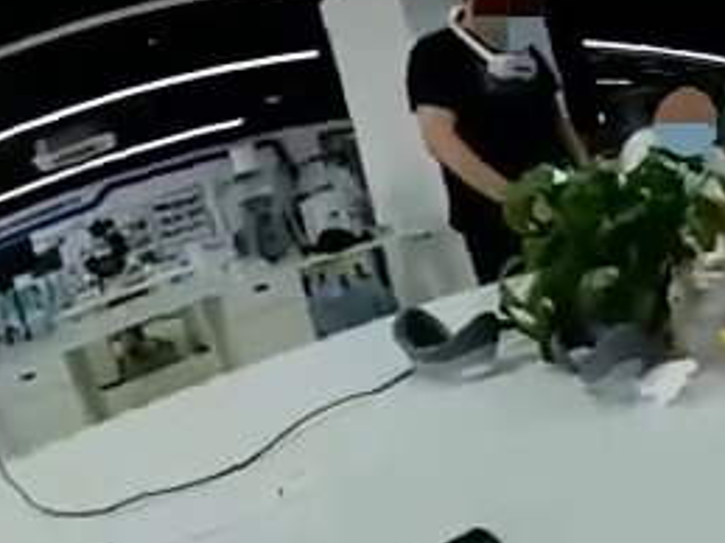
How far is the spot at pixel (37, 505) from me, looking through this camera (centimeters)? Around 71.3 centimeters.
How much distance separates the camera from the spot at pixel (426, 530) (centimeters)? The spot at pixel (426, 530) sits about 47.6 centimeters away.
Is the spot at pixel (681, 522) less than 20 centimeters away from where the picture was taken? Nope
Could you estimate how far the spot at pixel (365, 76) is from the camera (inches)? The camera is 117.6 inches from the spot at pixel (365, 76).
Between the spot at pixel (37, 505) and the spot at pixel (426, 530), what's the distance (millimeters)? The distance is about 589 millimeters.
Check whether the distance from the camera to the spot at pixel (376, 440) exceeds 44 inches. Nope
